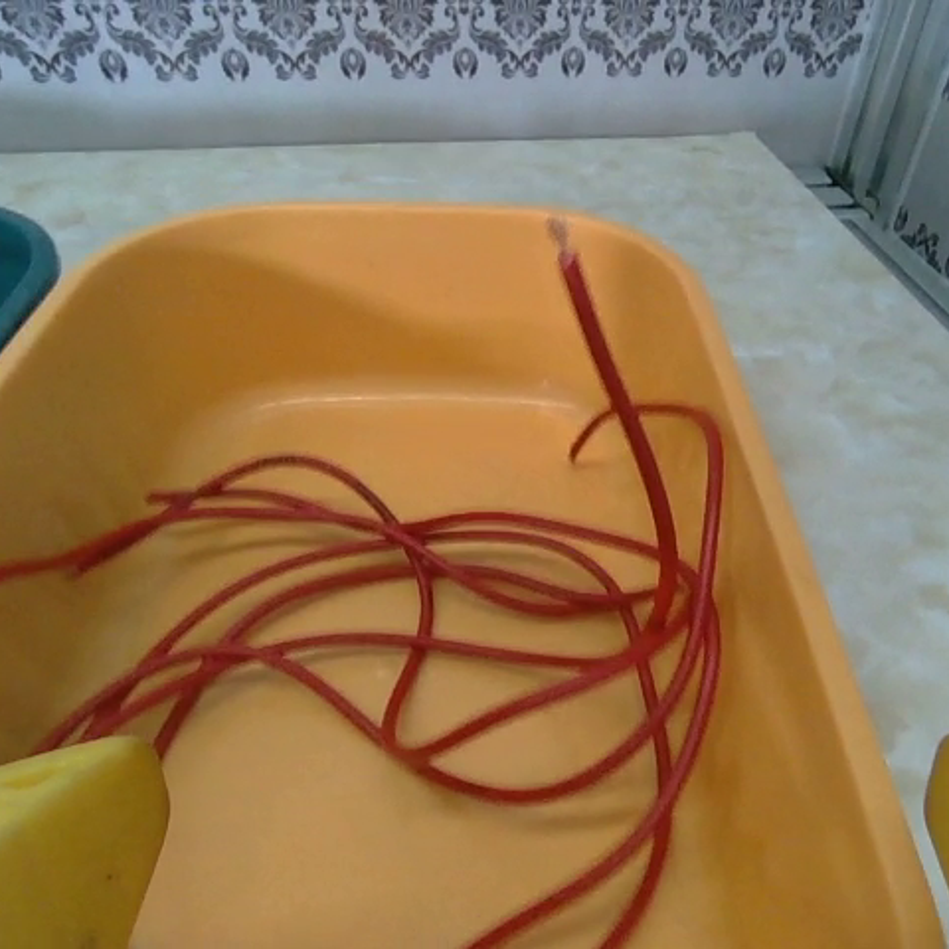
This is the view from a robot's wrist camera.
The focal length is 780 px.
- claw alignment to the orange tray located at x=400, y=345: Left: 4.7 cm / up: 0.2 cm
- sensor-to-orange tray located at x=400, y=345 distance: 25.4 cm
